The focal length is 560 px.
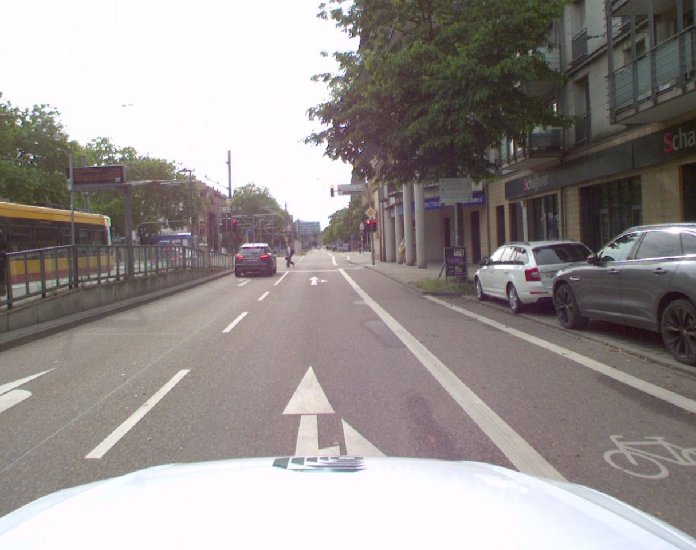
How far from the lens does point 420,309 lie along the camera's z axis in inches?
503

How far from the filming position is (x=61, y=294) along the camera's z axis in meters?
10.9

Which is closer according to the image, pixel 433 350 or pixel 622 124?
pixel 433 350

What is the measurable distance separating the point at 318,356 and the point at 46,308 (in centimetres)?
592

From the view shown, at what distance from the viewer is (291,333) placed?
31.5 ft

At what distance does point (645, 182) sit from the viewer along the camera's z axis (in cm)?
1568

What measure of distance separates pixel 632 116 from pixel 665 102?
1.26 metres

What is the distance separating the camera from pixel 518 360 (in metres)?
7.20

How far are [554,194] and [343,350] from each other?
16.9 m

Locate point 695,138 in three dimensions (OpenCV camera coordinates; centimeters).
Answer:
(800, -315, 1333)

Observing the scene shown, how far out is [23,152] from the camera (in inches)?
2220

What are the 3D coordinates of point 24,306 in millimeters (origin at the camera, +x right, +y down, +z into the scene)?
(-5754, 560, 9504)

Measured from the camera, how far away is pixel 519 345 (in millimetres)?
8175

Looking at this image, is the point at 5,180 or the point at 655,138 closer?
the point at 655,138

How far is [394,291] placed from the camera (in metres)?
17.8

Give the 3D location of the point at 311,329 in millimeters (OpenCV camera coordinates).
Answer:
(-679, 958, 10011)

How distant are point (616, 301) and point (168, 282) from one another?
48.3 ft

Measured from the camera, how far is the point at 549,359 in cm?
723

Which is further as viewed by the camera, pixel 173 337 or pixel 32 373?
pixel 173 337

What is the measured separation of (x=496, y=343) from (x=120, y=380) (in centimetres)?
520

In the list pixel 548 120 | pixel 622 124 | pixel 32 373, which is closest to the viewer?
pixel 32 373

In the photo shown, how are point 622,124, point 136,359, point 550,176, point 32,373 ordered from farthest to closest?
point 550,176
point 622,124
point 136,359
point 32,373

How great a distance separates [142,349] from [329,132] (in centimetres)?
1181
